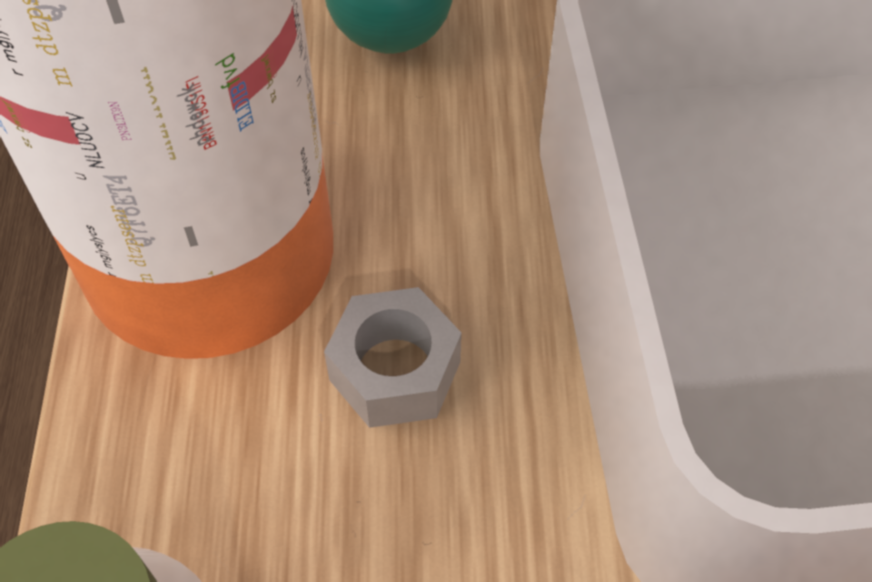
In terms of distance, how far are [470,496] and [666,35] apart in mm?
154

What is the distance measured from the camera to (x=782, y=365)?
0.992 feet

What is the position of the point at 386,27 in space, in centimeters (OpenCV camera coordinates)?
(-1.6, -8.3, 34.2)

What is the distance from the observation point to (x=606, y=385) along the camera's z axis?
10.83 inches

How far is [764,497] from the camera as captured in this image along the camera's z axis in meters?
0.282

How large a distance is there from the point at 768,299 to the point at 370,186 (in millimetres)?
124

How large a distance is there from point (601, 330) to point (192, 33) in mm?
125

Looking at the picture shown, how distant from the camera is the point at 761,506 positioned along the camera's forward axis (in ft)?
0.708

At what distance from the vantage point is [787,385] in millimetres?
299

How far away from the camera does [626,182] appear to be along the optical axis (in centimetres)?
33.6

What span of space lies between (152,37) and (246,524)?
13.2 cm

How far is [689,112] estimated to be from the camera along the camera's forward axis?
0.351m

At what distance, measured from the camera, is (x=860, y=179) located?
337mm

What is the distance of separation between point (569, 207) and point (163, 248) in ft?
0.366

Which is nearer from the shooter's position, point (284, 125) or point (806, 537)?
point (806, 537)

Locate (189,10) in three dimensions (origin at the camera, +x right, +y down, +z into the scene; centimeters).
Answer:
(-4.7, -5.3, 20.5)

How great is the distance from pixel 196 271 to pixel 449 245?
8.6 centimetres

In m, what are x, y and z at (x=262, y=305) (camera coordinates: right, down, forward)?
(-0.047, 0.004, 0.295)

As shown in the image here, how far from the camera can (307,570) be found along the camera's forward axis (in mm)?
275

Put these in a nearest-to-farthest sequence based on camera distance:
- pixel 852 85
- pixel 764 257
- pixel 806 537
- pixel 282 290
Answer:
pixel 806 537
pixel 282 290
pixel 764 257
pixel 852 85

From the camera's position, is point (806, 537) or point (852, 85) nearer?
point (806, 537)

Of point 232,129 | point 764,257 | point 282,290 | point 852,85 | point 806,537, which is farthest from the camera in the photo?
point 852,85

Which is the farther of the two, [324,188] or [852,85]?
[852,85]
